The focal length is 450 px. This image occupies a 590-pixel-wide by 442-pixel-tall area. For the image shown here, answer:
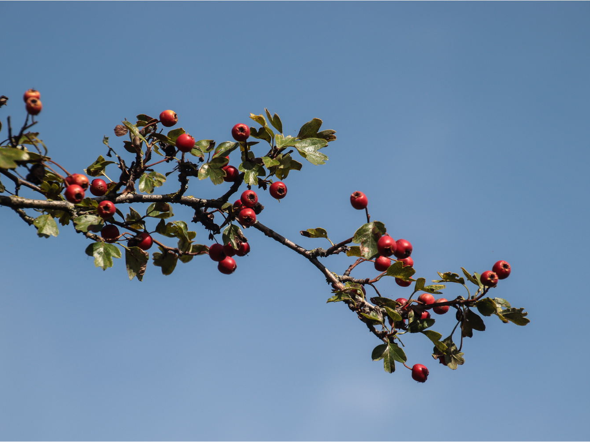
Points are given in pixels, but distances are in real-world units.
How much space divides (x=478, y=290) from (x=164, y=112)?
2.73 metres

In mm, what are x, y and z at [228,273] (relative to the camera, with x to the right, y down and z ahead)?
(-559, 440, 3721)

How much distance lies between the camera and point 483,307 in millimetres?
3290

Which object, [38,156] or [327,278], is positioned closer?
[38,156]

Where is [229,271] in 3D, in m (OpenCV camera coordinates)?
(-0.55, 0.42, 3.72)

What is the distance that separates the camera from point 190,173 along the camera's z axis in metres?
3.29

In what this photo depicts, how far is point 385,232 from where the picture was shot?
10.5 ft

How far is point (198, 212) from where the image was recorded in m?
3.43

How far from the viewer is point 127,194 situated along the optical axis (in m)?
3.15

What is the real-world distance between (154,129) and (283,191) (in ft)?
3.72

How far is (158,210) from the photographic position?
3.43 meters

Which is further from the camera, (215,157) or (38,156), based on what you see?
(215,157)

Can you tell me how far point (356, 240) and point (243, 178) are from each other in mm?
938

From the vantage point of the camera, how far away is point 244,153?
3.38m

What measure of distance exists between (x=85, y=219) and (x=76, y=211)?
0.09 metres

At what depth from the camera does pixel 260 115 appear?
3.37 metres

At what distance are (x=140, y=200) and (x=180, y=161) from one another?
16.1 inches

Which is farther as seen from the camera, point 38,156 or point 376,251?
point 376,251

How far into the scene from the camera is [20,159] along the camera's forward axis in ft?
7.98

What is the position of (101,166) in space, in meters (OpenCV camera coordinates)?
(-1.50, -0.42, 3.41)

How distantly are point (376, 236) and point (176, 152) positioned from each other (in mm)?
1671
